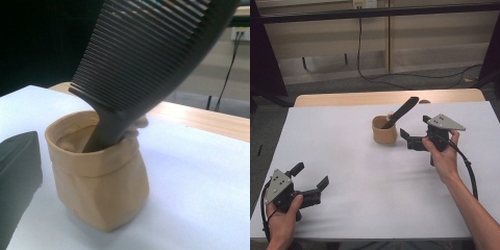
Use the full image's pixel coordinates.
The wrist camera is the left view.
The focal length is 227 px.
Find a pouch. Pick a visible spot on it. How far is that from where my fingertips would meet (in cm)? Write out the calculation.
Where the fingertips would meet: pixel (145, 137), depth ~ 11.2 cm
Pouch: pixel (100, 172), depth ~ 15.9 cm
Forward = object depth - fingertip depth = 15.9 - 11.2 = 4.7 cm
Right of the fingertips ~ -2.8 cm
Down from the fingertips ~ 2.7 cm
Total distance = sqrt(forward**2 + right**2 + down**2) = sqrt(4.7**2 + (-2.8)**2 + 2.7**2) = 6.1 cm
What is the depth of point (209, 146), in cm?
27.7
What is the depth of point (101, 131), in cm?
15.2
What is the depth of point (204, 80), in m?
1.395
